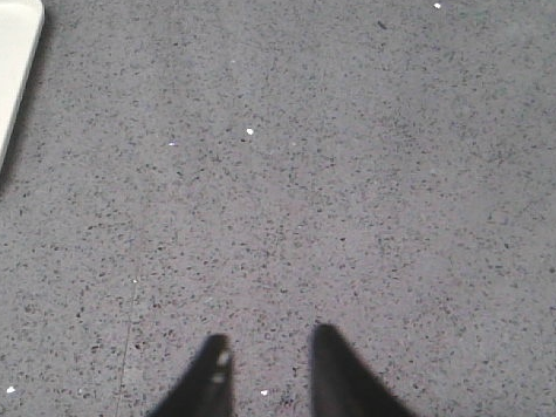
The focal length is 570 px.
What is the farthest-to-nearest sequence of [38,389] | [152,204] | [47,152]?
[47,152]
[152,204]
[38,389]

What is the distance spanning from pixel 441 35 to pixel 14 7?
338 mm

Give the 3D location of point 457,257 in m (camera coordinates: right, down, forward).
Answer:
(0.104, 0.028, 0.337)

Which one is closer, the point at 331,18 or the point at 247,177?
the point at 247,177

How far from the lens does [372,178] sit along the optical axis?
14.55 inches

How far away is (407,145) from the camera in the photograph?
0.39 meters

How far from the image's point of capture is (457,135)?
0.39 m

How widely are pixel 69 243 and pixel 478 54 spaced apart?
324mm

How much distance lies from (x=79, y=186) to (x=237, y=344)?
147 mm

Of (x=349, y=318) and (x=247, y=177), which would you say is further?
(x=247, y=177)

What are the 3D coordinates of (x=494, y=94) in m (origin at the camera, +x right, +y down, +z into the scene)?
(0.154, -0.081, 0.418)

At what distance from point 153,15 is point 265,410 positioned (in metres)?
0.33

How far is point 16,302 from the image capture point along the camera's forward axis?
12.35 inches

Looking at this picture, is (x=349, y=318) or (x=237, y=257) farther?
(x=237, y=257)

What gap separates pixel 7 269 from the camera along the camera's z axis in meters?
0.33

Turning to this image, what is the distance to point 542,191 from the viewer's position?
36.7cm

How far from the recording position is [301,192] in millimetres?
362

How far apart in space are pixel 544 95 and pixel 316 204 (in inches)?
7.60

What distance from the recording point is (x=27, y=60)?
0.41m

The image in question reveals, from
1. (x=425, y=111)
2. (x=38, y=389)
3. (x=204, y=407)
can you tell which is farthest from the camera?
(x=425, y=111)

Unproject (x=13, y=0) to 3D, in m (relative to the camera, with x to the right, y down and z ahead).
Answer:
(-0.211, -0.165, 0.461)

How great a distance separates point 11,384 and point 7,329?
3.1 cm

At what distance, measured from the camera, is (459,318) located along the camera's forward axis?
314mm
